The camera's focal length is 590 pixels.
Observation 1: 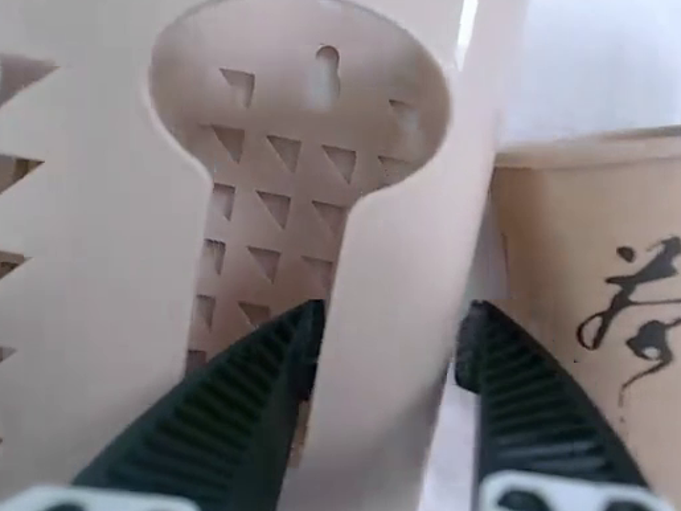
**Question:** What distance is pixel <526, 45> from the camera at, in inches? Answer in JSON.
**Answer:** {"estimate_in": 6.5}

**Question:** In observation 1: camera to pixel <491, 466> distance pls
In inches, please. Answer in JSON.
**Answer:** {"estimate_in": 3.3}

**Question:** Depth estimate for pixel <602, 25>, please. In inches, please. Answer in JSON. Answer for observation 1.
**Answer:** {"estimate_in": 6.5}

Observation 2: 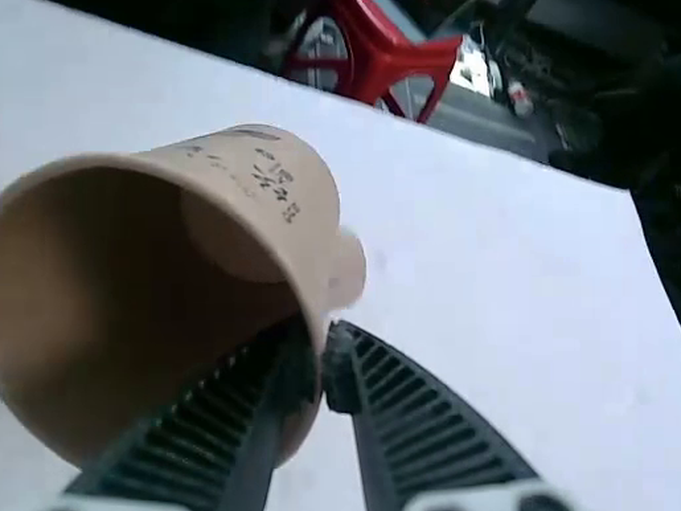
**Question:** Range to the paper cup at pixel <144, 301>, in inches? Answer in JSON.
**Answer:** {"estimate_in": 6.9}

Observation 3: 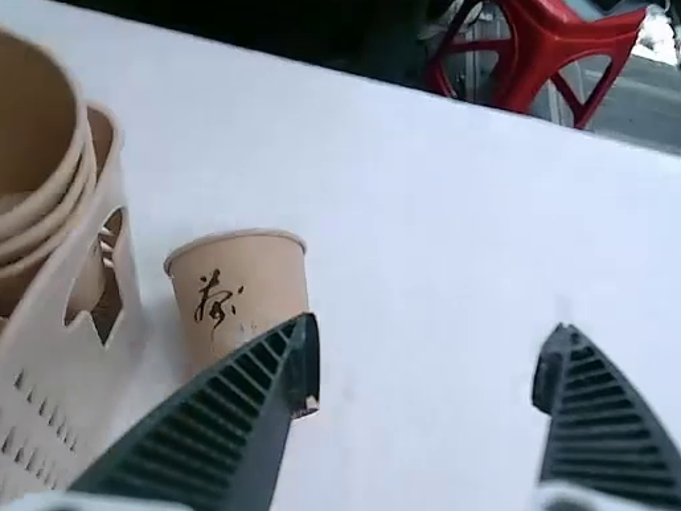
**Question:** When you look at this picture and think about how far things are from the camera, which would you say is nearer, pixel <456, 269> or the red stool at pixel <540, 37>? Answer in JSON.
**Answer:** {"estimate": "pixel <456, 269>"}

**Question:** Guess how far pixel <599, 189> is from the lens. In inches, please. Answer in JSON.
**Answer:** {"estimate_in": 17.7}

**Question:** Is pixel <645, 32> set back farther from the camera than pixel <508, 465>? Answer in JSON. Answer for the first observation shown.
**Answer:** {"estimate": true}

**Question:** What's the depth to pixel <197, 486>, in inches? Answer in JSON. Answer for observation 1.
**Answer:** {"estimate_in": 3.4}

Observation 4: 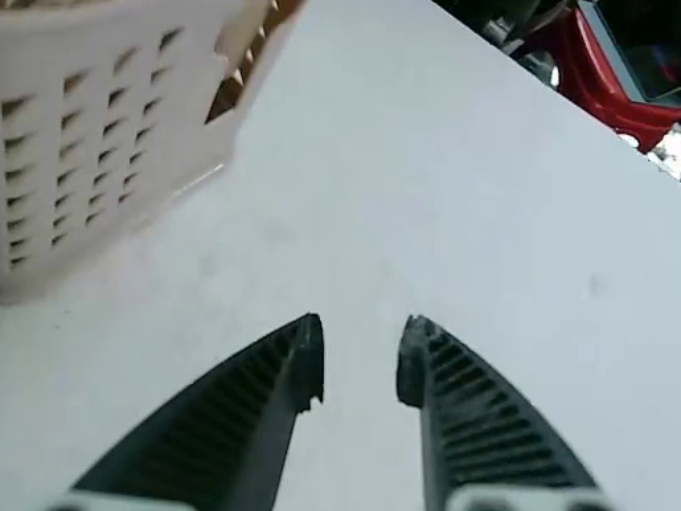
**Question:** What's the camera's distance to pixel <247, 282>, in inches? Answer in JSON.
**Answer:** {"estimate_in": 12.9}

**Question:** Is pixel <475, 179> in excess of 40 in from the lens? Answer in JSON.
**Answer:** {"estimate": false}

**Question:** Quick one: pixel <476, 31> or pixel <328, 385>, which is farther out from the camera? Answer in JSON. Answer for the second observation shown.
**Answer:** {"estimate": "pixel <476, 31>"}

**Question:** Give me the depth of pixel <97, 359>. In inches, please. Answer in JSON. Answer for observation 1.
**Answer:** {"estimate_in": 4.5}

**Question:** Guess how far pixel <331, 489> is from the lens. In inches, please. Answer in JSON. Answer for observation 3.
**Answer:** {"estimate_in": 12.1}

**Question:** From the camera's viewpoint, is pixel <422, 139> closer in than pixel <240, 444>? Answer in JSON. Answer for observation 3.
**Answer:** {"estimate": false}

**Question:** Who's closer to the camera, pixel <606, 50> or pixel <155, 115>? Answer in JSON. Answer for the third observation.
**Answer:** {"estimate": "pixel <155, 115>"}

